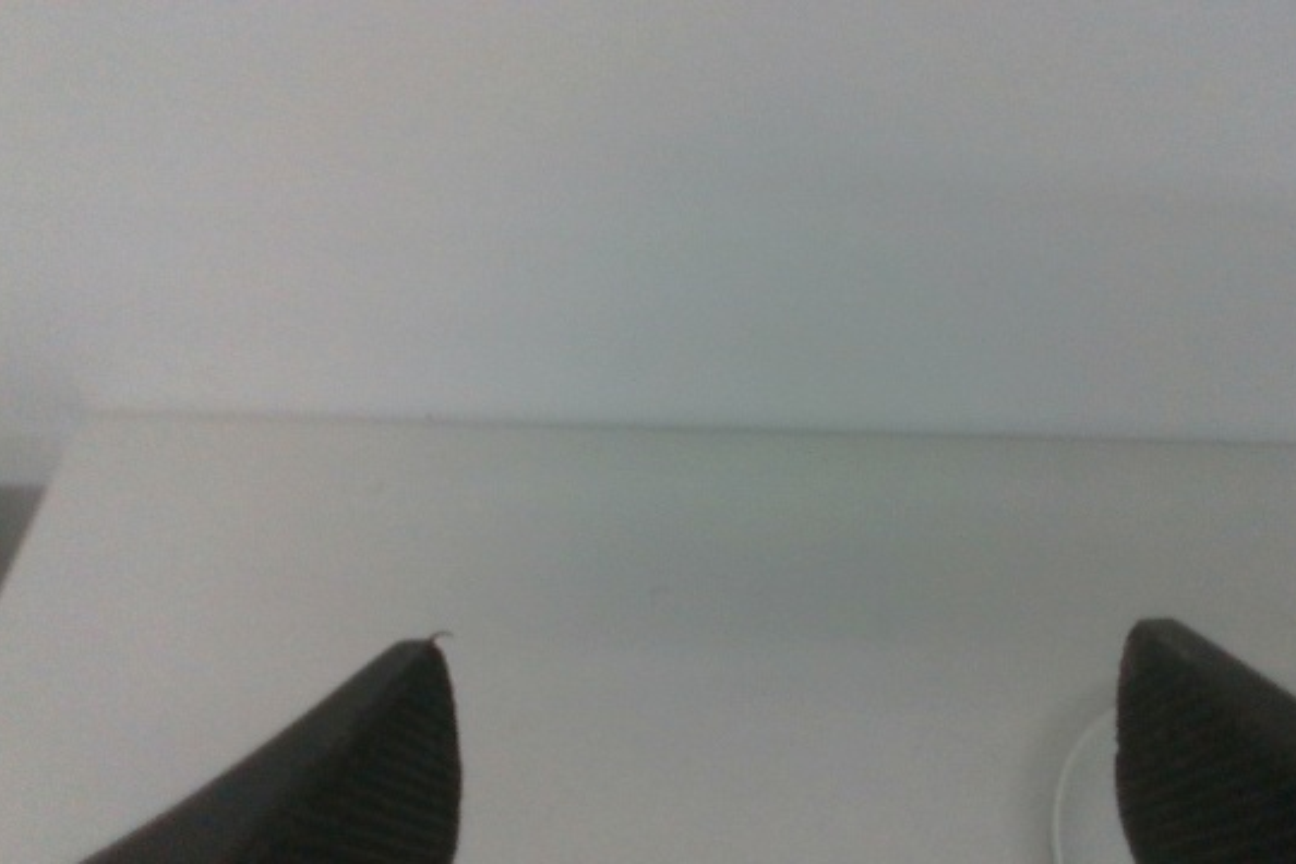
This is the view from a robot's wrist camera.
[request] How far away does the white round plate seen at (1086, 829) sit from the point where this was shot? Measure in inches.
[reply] ~18.2 inches
